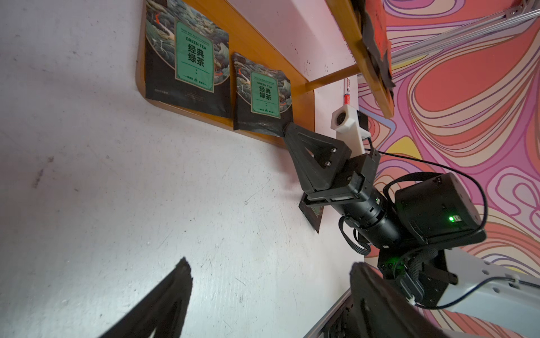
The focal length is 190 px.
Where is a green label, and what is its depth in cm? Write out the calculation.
Location: (194, 46)
Endpoints: (175, 56), (213, 56)
Size in the image = 213 − 175 = 38 px
Real size ≈ 3.6 cm
Depth = focal length × real size ÷ size in the image = 190 × 3.6 ÷ 38 = 18.0 cm
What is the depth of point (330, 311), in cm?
39.6
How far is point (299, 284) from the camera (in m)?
0.31
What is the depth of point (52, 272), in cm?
10.8
